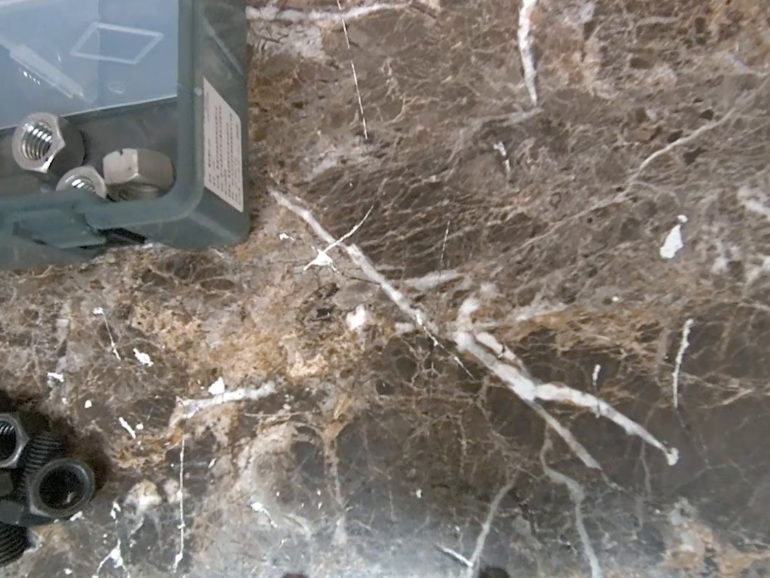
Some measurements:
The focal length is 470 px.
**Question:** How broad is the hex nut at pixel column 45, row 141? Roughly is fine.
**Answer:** 3 cm

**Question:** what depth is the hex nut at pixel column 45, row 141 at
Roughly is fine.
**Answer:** 20 cm

